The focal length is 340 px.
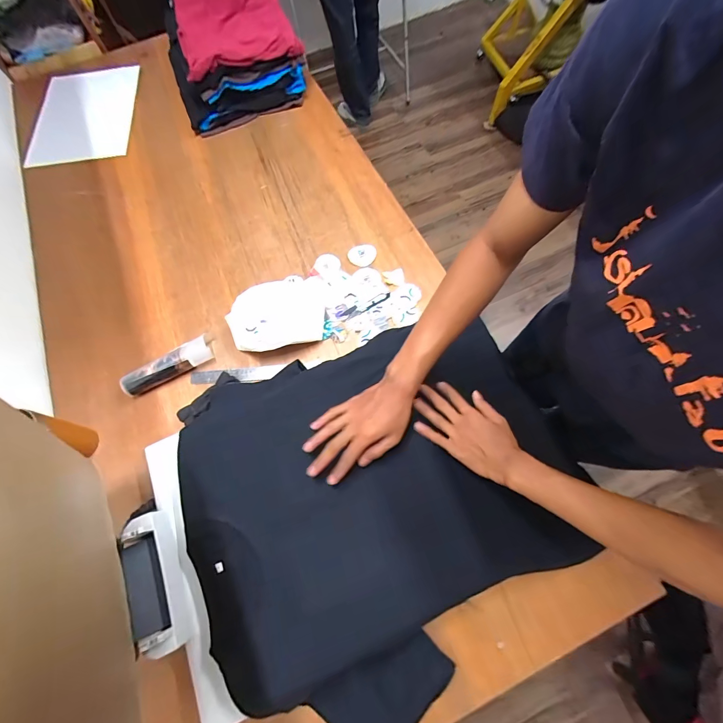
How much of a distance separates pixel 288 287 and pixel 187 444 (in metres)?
0.38

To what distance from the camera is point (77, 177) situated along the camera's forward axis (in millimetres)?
922

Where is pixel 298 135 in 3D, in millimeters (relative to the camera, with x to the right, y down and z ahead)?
(-183, -653, 985)

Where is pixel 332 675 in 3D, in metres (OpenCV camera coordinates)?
(-0.041, 0.437, 0.474)

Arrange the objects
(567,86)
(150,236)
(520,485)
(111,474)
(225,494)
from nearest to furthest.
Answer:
1. (567,86)
2. (520,485)
3. (225,494)
4. (111,474)
5. (150,236)

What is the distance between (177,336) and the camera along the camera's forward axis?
0.78 meters

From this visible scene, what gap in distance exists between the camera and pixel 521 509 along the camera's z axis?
1.710ft

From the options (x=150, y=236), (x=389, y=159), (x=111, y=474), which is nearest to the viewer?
(x=111, y=474)

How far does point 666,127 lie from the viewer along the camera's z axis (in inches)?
8.81

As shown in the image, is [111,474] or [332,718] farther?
[111,474]

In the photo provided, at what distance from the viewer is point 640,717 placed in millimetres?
1078

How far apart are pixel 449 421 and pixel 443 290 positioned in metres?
0.21

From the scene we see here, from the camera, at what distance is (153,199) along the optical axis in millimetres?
901

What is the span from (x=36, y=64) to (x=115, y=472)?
1339mm

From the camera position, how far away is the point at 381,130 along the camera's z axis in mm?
2121

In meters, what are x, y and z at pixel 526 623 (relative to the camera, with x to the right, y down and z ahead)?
(0.265, 0.421, 0.545)

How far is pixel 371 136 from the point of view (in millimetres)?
2111

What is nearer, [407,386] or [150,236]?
[407,386]

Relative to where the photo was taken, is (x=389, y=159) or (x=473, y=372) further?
(x=389, y=159)

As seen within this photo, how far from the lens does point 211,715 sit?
47.2 centimetres

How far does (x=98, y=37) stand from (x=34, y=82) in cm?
25.4

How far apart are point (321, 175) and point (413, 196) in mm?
1165

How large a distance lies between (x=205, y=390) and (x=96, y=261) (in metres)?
0.47
